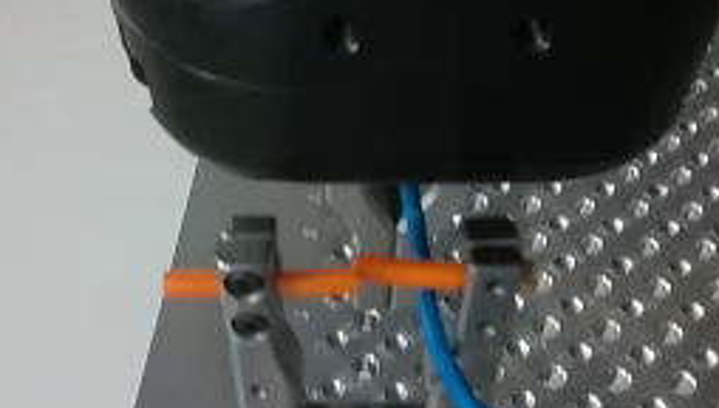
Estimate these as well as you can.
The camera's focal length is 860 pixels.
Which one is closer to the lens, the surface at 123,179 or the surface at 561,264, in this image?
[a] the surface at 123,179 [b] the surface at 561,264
[b] the surface at 561,264
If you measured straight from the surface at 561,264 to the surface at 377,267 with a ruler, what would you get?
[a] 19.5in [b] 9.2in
[b] 9.2in
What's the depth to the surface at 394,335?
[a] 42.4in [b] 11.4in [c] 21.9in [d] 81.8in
[b] 11.4in
